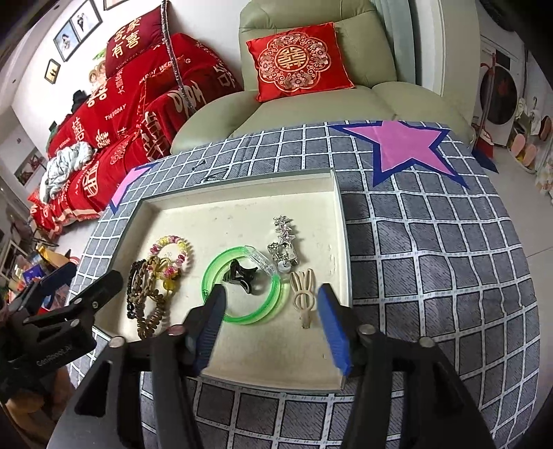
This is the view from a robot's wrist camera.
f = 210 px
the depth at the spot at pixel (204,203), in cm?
28.6
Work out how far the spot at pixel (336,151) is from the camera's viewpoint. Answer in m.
0.284
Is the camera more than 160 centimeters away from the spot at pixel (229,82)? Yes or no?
No
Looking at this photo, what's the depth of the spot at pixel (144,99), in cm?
70.6
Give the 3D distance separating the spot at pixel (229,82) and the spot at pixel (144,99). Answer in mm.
671
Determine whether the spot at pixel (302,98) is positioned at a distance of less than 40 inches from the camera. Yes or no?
Yes
